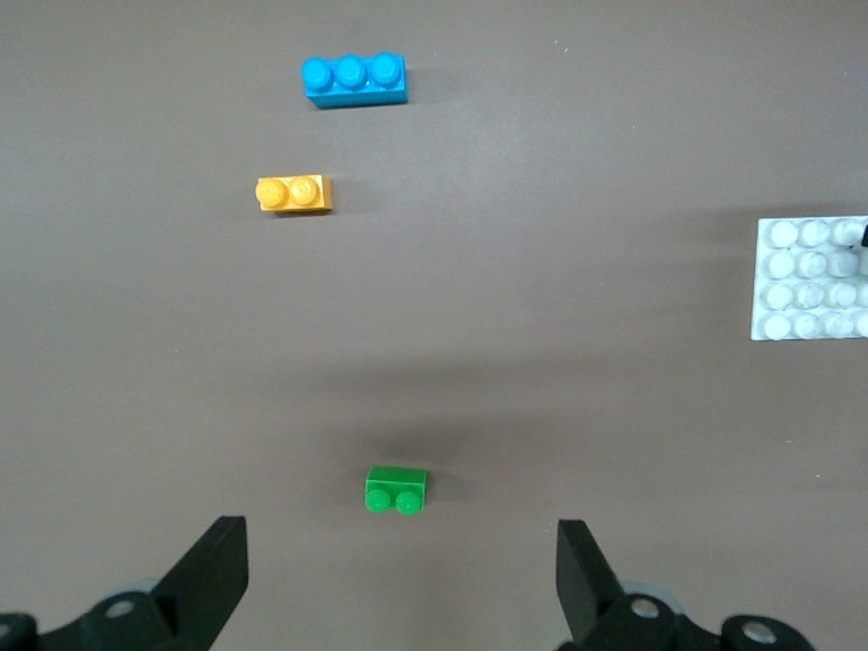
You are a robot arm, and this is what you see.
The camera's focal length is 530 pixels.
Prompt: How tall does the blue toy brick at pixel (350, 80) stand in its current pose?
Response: 5.5 centimetres

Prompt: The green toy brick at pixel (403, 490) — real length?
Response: 6.1 centimetres

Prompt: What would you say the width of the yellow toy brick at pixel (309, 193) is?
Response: 3.3 centimetres

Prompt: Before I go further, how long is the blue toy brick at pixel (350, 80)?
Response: 9.3 centimetres

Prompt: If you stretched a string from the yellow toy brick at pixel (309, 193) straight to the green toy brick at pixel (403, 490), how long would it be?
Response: 31.5 centimetres

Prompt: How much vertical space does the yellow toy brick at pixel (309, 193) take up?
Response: 5.1 centimetres

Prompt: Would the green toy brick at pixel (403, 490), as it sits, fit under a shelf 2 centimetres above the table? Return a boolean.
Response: False

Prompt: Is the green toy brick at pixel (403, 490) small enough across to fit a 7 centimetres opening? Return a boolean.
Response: True

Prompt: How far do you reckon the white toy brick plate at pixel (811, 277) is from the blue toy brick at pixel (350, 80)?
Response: 50.2 centimetres

